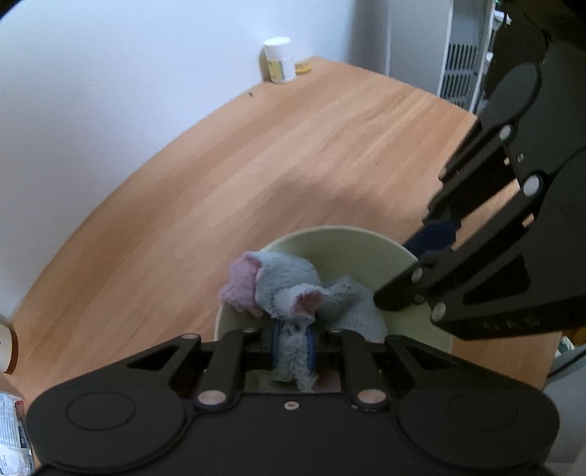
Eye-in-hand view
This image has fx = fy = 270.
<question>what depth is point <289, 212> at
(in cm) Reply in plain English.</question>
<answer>Relative to the camera, point <289, 212> sits at a depth of 24.0 cm.</answer>
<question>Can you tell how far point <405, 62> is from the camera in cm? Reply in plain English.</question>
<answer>Measured from the camera, point <405, 62> is 41.3 cm away.</answer>
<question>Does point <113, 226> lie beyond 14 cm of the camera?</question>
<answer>Yes</answer>
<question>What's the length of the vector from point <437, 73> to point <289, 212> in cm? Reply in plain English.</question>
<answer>The vector from point <437, 73> to point <289, 212> has a length of 39.4 cm.</answer>
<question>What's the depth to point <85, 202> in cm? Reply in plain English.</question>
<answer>Measured from the camera, point <85, 202> is 26.8 cm away.</answer>
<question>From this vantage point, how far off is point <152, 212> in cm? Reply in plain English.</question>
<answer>The depth of point <152, 212> is 26.5 cm.</answer>
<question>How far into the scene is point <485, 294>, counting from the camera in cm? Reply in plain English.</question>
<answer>Point <485, 294> lies at roughly 6.9 cm from the camera.</answer>
